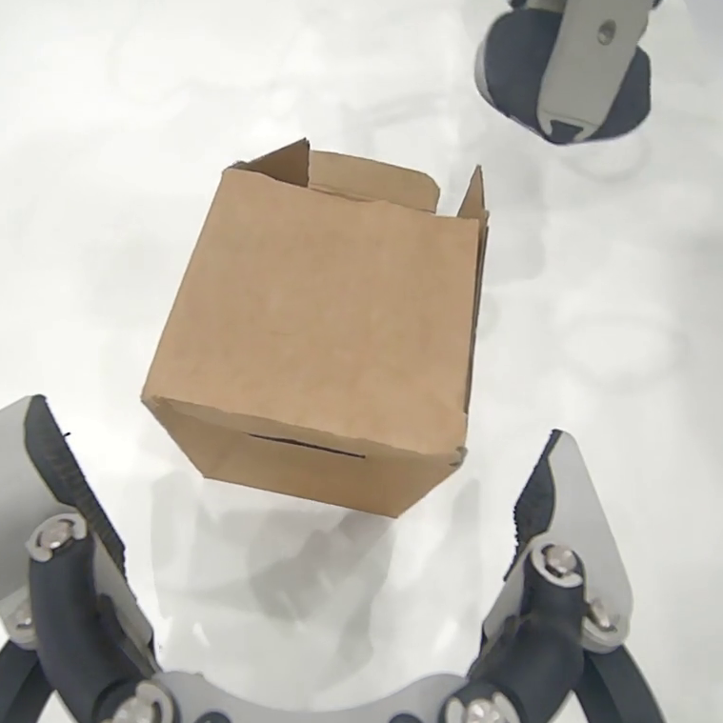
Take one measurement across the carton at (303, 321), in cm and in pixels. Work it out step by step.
Actual span ≈ 8.1 cm
Endpoints: (174, 300), (474, 350)
Span in the image = √((474 − 174)² + (350 − 300)²) = 304 px
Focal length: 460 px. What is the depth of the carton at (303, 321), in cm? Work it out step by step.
Depth = focal length × actual span ÷ span in the image = 460 × 8.1 ÷ 304 = 12.3 cm
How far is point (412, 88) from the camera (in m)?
0.279
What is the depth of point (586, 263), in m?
0.236
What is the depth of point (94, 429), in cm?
18.9
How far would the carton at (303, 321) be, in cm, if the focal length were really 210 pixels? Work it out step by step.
Depth = focal length × actual span ÷ span in the image = 210 × 8.1 ÷ 304 = 5.6 cm
